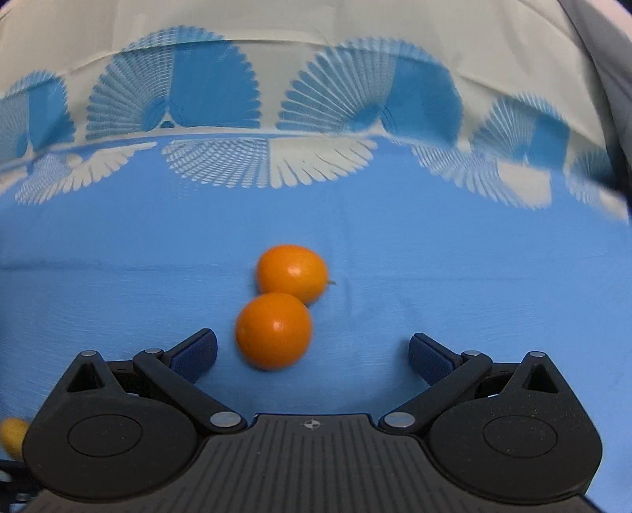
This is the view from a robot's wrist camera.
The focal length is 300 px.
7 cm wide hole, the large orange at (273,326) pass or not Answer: yes
